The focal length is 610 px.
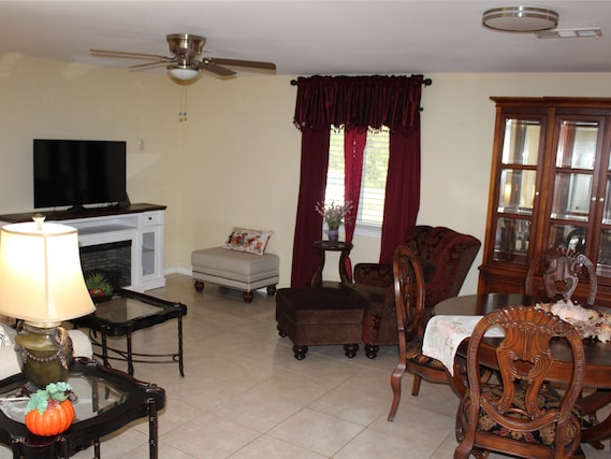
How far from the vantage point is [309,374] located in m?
4.51

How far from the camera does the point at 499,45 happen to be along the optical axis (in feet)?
13.2

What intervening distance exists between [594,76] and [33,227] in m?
4.43

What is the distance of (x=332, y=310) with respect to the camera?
4699 mm

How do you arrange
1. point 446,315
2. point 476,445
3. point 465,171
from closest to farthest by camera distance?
1. point 476,445
2. point 446,315
3. point 465,171

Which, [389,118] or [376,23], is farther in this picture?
[389,118]

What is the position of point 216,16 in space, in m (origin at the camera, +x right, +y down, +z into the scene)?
(-0.51, -1.21, 3.47)

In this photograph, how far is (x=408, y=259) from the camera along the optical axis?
3.71m

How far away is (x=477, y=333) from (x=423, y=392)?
173 cm

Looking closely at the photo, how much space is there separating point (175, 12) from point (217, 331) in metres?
2.87

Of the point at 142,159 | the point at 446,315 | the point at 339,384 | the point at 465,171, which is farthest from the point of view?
the point at 142,159

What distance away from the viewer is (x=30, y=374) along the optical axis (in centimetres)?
253

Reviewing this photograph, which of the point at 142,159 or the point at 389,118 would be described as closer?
the point at 389,118

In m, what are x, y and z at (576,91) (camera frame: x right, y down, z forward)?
(2.22, -1.13, 5.05)

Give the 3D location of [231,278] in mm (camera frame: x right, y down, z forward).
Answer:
(-767, 511, 6320)

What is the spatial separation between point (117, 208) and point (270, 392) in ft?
10.0

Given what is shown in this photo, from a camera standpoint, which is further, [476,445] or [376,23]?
[376,23]

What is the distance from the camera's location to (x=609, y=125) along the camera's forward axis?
4.59m

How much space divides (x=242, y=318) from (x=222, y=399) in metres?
1.76

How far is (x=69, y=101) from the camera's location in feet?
19.6

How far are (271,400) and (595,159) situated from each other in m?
3.01

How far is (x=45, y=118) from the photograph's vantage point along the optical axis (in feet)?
19.0

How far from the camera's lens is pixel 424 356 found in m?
3.63
